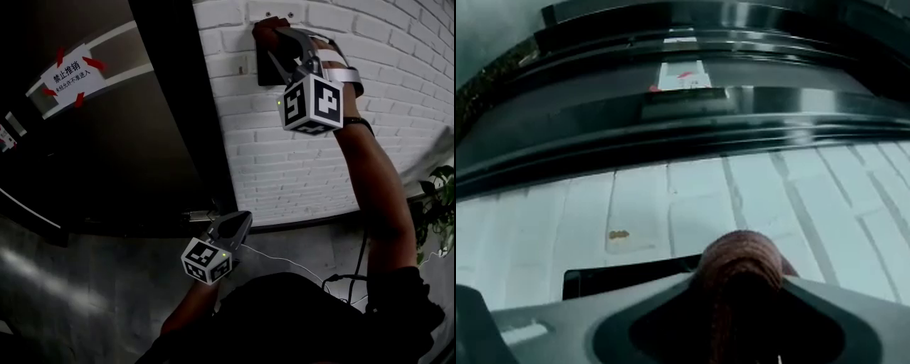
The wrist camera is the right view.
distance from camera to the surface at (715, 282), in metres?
~0.087 m
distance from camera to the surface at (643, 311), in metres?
~0.070 m
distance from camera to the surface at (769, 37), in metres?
~0.910 m
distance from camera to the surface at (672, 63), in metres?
~0.903 m
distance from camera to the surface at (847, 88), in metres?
~0.679 m
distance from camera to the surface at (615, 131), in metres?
~0.211 m
